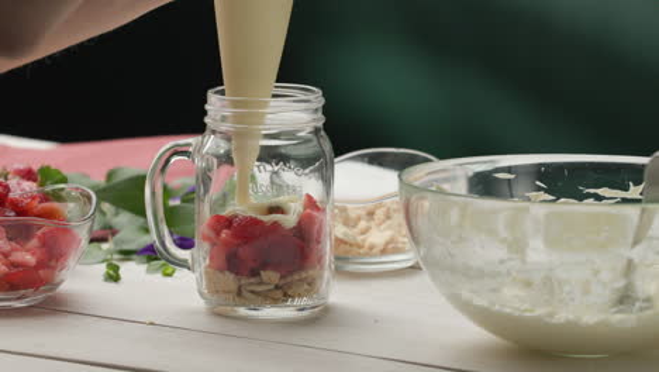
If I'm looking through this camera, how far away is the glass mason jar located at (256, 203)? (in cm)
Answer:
87.9 centimeters
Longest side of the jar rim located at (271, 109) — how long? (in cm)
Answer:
6.8 centimeters
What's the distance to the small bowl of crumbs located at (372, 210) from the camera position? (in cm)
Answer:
100.5 centimeters
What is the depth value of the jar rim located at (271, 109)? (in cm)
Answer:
86.8 centimeters
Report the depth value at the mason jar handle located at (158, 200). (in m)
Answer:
0.913 meters
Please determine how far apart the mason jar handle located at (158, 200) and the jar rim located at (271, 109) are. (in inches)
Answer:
3.9 inches
